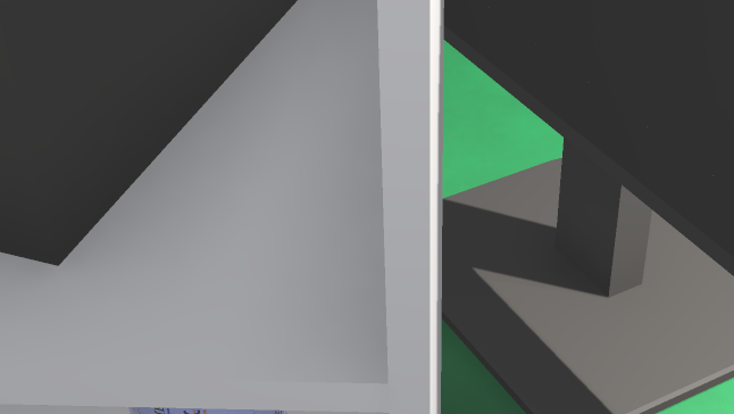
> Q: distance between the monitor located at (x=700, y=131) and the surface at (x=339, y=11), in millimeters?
242 millimeters
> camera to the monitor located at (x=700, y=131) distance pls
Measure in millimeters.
589 millimeters
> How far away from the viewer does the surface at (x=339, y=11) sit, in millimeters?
419 millimeters
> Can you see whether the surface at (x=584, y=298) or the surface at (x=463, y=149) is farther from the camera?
The surface at (x=463, y=149)
